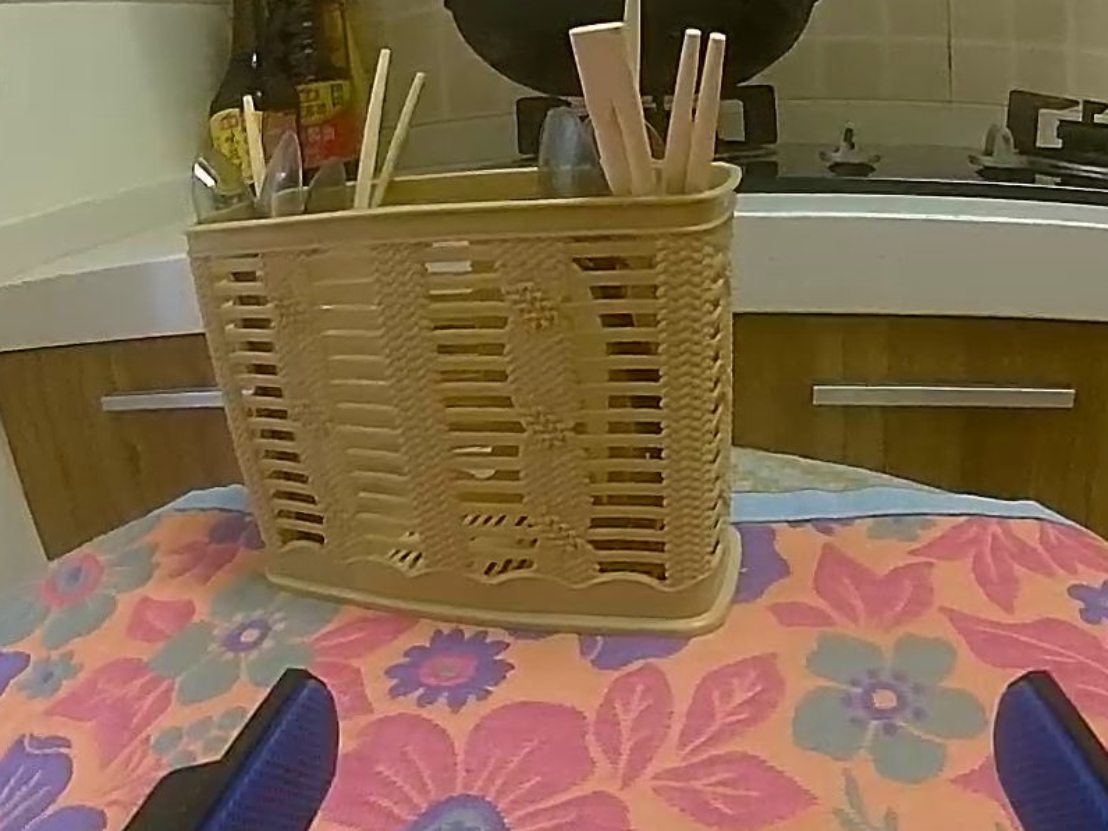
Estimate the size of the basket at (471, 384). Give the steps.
Physical size ≈ 16.3 cm
Edges: (463, 173), (463, 620)
Size in pixels = 620 − 173 = 447 px
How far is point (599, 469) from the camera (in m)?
0.265
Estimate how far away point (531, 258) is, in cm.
23.3
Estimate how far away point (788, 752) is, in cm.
23.1
